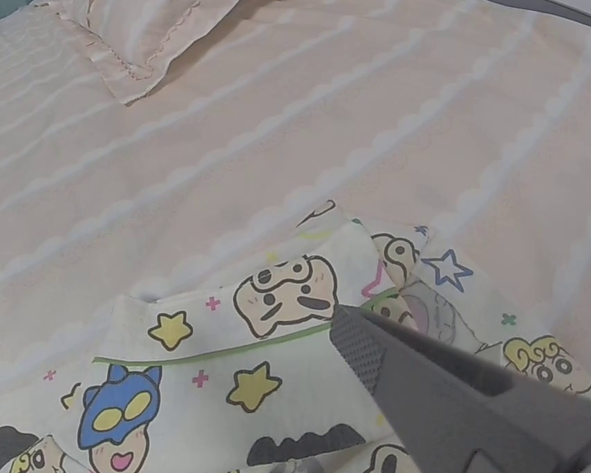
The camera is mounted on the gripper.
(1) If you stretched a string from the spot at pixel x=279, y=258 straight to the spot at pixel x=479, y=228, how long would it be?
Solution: about 12.5 centimetres
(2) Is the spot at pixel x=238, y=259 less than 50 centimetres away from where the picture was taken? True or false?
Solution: true
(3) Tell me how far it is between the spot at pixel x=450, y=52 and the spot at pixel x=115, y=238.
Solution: about 34.7 centimetres
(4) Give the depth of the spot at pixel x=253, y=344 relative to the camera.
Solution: about 17.4 centimetres
